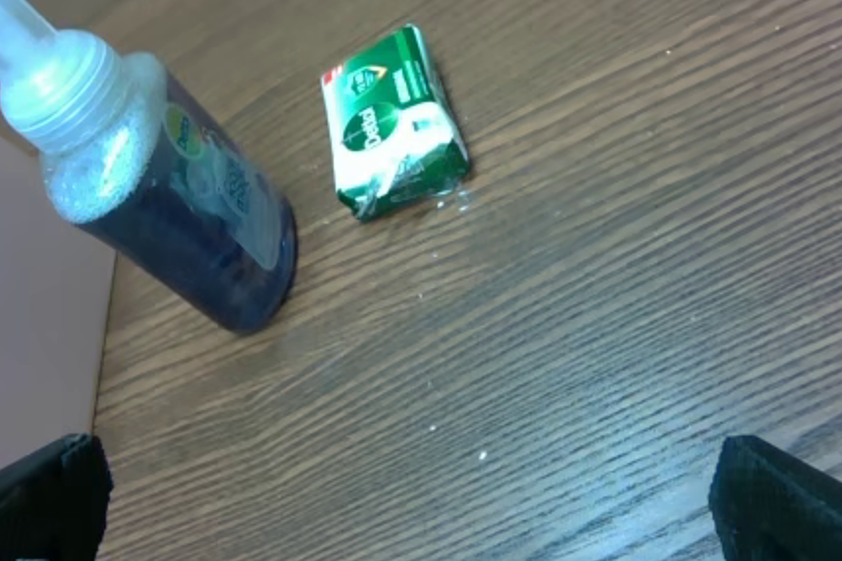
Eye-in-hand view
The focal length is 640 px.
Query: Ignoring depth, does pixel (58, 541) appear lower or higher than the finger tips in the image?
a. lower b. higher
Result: a. lower
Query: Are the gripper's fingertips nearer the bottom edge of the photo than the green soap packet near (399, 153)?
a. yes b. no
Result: a. yes
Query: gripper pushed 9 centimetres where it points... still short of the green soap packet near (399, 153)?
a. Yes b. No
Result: a. Yes
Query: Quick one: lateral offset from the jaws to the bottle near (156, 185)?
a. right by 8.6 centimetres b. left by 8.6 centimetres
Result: b. left by 8.6 centimetres
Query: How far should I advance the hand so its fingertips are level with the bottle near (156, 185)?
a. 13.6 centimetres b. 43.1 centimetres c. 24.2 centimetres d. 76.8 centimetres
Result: a. 13.6 centimetres
